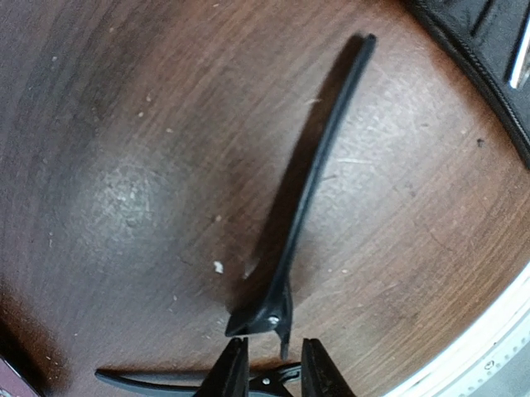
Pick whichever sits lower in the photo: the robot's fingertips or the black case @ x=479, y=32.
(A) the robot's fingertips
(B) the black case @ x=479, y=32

A

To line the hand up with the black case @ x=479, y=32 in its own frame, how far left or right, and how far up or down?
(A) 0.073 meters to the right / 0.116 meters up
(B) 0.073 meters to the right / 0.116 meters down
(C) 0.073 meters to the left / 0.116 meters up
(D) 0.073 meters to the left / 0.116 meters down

A

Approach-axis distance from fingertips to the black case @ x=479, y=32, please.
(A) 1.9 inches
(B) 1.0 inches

B

